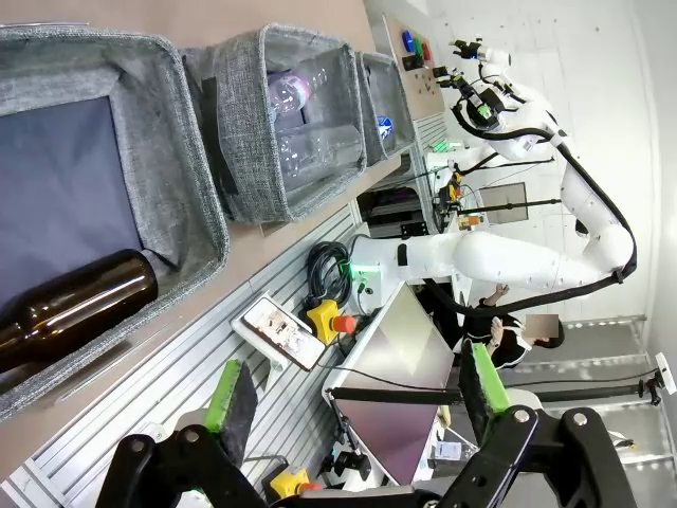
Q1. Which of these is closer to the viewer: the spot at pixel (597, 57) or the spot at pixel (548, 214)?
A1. spot at pixel (597, 57)

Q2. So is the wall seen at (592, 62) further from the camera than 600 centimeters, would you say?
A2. no

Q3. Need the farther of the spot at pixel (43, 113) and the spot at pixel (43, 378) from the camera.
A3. spot at pixel (43, 113)

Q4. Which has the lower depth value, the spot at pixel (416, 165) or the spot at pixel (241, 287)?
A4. spot at pixel (241, 287)

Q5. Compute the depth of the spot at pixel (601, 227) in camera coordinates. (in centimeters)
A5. 75

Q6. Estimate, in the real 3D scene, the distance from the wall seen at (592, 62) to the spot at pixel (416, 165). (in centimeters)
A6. 213

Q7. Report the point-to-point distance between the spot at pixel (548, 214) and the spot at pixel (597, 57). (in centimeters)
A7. 149

